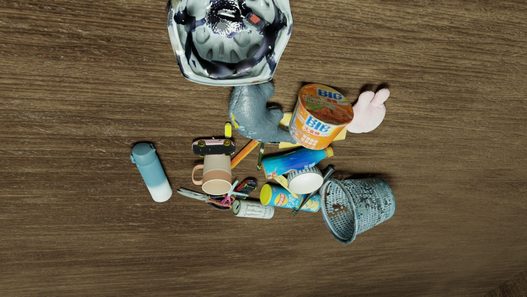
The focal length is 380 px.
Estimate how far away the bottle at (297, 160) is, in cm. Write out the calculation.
Edge pixels: (263, 169), (332, 150)
Physical span parallel to the image plane ≈ 21.8 cm
Span in pixels = sqrt((332 - 263)^2 + (169 - 150)^2) = 72 px
Distance = focal length * physical span / span in pixels = 380 * 21.8 / 72 = 115.1 cm
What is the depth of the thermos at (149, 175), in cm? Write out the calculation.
Edge pixels: (137, 143), (166, 200)
Physical span parallel to the image plane ≈ 18.6 cm
Span in pixels = sqrt((166 - 137)^2 + (200 - 143)^2) = 64 px
Distance = focal length * physical span / span in pixels = 380 * 18.6 / 64 = 110.4 cm
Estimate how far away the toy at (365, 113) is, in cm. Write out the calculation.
Edge pixels: (380, 89), (366, 132)
Physical span parallel to the image plane ≈ 12.6 cm
Span in pixels = sqrt((380 - 366)^2 + (132 - 89)^2) = 45 px
Distance = focal length * physical span / span in pixels = 380 * 12.6 / 45 = 106.4 cm
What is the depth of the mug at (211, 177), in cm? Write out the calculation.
Edge pixels: (211, 154), (211, 194)
Physical span parallel to the image plane ≈ 11.6 cm
Span in pixels = 194 - 154 = 40 px
Distance = focal length * physical span / span in pixels = 380 * 11.6 / 40 = 110.2 cm
